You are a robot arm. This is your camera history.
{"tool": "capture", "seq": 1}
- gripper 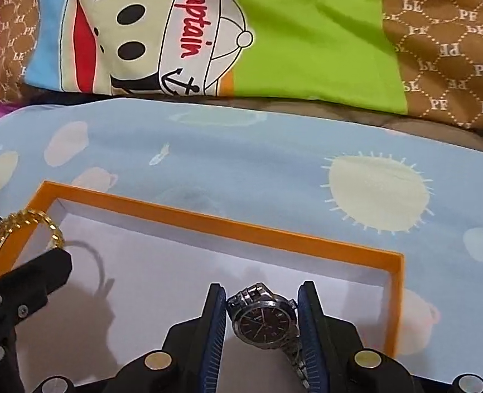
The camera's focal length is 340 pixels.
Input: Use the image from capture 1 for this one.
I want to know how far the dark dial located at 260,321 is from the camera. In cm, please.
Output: 11.7
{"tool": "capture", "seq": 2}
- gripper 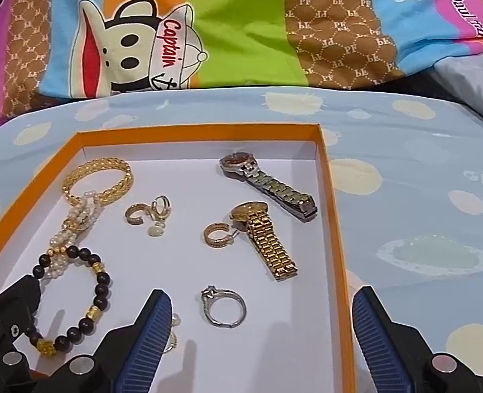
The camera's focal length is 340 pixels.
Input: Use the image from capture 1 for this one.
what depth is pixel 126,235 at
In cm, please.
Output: 19.4
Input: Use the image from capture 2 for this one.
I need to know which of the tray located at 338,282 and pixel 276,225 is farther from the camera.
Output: pixel 276,225
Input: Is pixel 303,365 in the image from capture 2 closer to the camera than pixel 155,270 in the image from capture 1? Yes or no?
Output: Yes
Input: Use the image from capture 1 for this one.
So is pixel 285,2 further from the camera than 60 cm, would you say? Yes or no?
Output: No
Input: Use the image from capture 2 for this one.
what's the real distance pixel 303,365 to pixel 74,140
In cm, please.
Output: 25.8
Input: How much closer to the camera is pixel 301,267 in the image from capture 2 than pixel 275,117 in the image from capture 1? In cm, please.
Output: 6.8
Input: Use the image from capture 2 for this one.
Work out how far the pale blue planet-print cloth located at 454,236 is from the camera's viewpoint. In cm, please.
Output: 19.1
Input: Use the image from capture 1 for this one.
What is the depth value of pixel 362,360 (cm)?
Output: 7.2
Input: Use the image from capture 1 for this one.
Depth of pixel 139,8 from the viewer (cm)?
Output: 28.8
